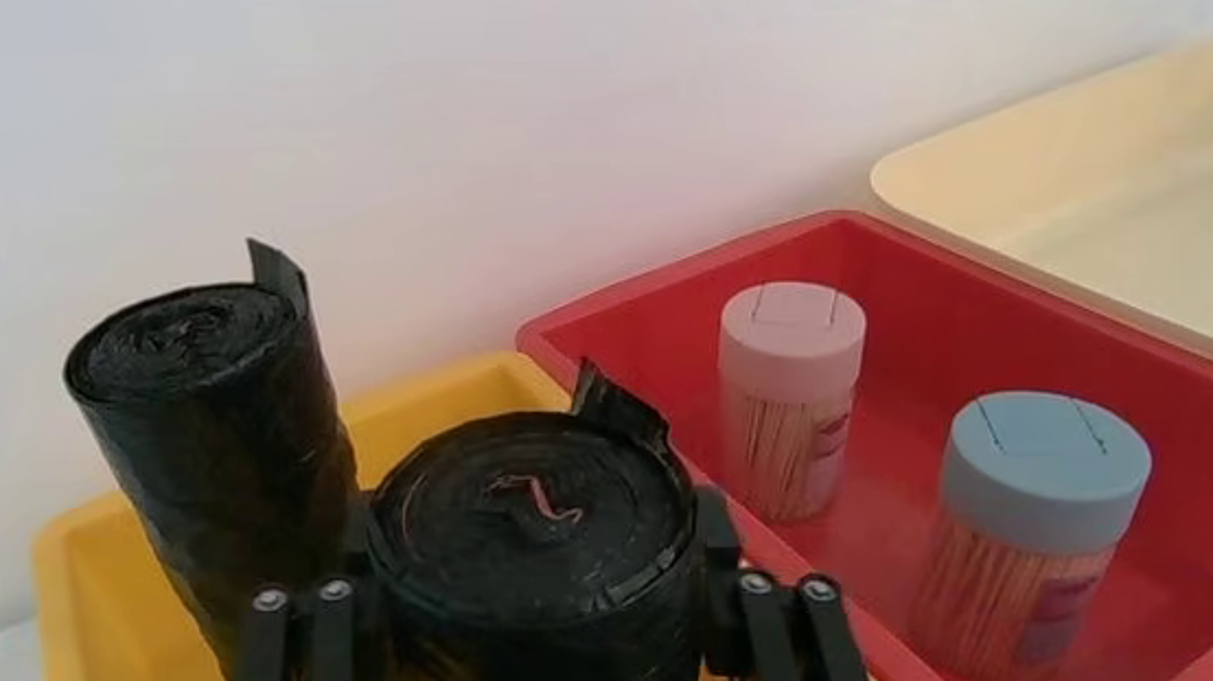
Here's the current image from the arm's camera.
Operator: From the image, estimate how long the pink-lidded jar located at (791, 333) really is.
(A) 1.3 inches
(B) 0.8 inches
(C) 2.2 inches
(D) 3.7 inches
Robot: D
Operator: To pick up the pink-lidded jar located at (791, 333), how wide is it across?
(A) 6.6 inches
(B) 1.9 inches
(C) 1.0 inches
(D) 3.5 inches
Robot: B
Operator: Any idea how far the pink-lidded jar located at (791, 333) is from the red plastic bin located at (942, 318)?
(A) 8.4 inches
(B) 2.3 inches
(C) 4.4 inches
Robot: C
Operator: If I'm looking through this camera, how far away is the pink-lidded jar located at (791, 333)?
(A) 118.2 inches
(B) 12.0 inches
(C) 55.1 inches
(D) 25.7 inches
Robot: B
